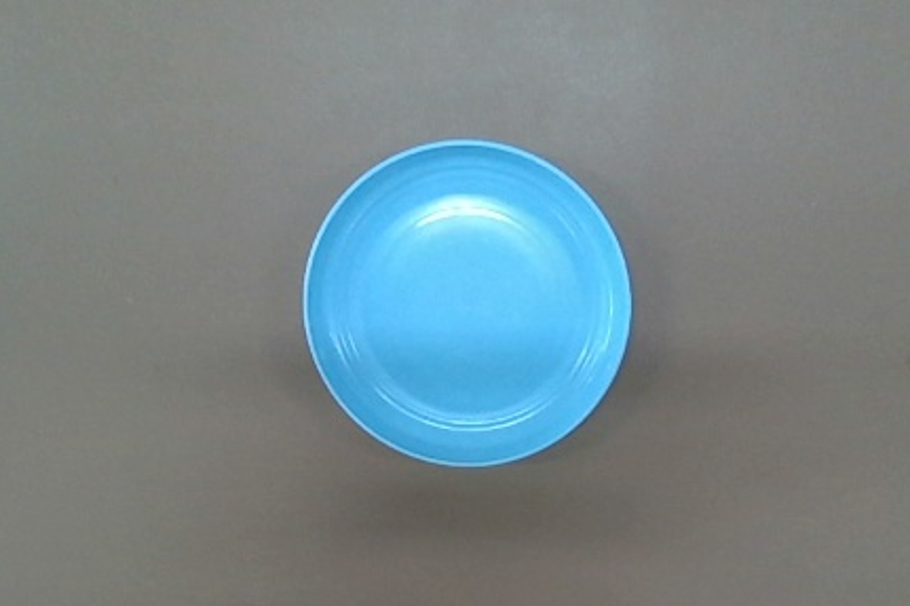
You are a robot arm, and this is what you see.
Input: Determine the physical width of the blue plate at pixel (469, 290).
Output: 19.5 centimetres
